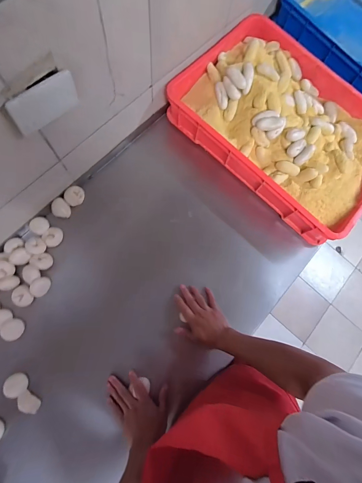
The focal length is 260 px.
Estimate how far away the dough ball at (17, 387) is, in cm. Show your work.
Opposite edges: (15, 373), (15, 398)
Real size ≈ 5.8 cm
Size in pixels = 398 - 373 = 25 px
Distance = focal length · real size / size in pixels = 260 · 5.8 / 25 = 60.3 cm
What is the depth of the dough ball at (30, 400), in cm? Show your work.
Opposite edges: (18, 396), (37, 411)
Real size ≈ 5.5 cm
Size in pixels = √((37 - 18)² + (411 - 396)²) = 24 px
Distance = focal length · real size / size in pixels = 260 · 5.5 / 24 = 59.6 cm
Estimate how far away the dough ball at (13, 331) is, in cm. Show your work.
Opposite edges: (0, 329), (24, 329)
Real size ≈ 5.9 cm
Size in pixels = 24 - 0 = 24 px
Distance = focal length · real size / size in pixels = 260 · 5.9 / 24 = 63.9 cm
